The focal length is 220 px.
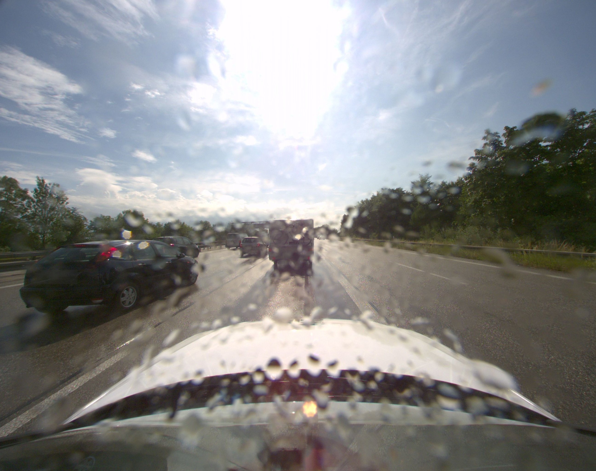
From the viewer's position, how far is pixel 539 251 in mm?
10267

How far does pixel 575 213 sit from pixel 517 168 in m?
4.84

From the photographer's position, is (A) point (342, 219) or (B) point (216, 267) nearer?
(B) point (216, 267)

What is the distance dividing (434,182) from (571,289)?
29501 millimetres

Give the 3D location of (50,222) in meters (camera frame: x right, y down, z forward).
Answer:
(-35.91, -1.69, 31.85)

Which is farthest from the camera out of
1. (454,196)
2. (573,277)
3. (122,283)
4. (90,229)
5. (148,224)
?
(148,224)

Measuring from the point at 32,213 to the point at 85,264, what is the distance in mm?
45525

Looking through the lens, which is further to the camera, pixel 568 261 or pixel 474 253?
pixel 474 253

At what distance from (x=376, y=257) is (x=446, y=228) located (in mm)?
15089

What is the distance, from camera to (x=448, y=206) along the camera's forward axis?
30.6 metres

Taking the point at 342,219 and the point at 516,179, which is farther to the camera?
the point at 342,219

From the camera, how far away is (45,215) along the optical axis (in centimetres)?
3251

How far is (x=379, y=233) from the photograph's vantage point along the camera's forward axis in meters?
40.3

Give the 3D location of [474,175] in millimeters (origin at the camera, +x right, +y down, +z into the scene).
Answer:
(12039, -4036, 15632)

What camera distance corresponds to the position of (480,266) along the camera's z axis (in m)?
10.3

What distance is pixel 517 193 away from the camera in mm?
13323

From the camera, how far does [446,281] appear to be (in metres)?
7.07

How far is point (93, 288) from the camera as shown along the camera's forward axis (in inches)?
153

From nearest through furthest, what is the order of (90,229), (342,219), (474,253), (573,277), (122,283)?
1. (122,283)
2. (573,277)
3. (474,253)
4. (90,229)
5. (342,219)

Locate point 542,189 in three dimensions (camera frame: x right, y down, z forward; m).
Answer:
(14.50, -2.63, 13.46)

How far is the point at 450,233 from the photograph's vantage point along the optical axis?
22.2 meters

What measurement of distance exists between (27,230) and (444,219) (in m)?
57.6

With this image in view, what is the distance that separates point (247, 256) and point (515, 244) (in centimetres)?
1795
